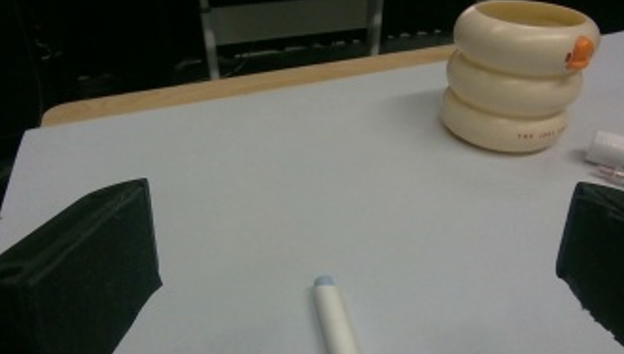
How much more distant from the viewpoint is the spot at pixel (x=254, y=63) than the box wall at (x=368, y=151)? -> The camera can't see the box wall from here.
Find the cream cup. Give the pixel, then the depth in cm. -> (x=520, y=82), 29.2 cm
